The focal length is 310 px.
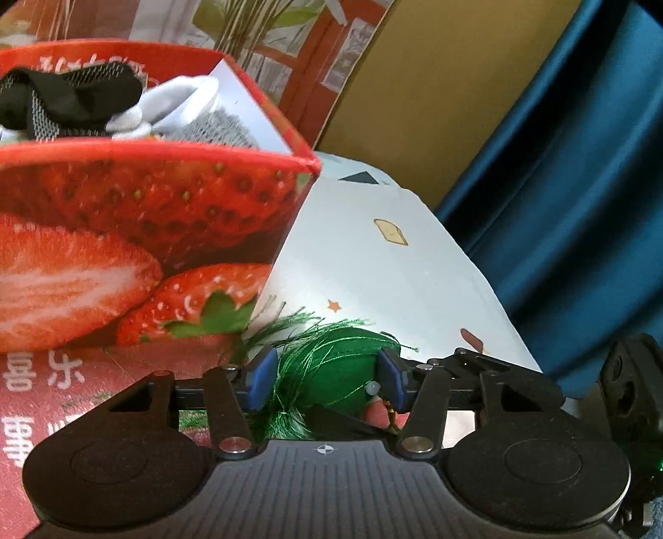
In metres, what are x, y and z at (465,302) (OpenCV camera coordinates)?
(0.146, 0.027, 0.304)

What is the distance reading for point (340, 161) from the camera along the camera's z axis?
465 mm

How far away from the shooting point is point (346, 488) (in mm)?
46

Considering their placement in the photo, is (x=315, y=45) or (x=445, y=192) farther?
(x=445, y=192)

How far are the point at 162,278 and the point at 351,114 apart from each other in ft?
1.49

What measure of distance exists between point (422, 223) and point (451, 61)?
308 millimetres

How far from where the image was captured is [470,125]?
48.1cm

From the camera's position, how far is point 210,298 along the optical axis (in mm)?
133

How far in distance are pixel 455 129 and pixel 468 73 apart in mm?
116

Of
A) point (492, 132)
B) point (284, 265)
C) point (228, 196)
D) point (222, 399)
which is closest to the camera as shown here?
point (222, 399)

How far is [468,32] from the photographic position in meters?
0.35

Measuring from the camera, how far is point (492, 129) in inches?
18.98

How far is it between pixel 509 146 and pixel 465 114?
11.2 cm

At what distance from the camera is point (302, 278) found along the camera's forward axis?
0.732 ft

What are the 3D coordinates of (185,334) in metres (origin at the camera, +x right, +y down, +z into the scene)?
(-0.075, 0.030, 0.146)

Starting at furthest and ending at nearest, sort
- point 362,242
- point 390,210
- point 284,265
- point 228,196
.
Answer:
point 390,210
point 362,242
point 284,265
point 228,196

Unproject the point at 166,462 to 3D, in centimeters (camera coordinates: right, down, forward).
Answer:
(-3.3, 3.8, 4.7)

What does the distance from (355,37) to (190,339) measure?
19.63 inches

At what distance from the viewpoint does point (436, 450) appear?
0.180 ft

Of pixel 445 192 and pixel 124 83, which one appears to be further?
pixel 445 192

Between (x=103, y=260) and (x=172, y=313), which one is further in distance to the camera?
(x=172, y=313)

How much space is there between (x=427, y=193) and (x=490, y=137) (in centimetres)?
17.9

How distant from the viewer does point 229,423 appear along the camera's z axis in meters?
0.07
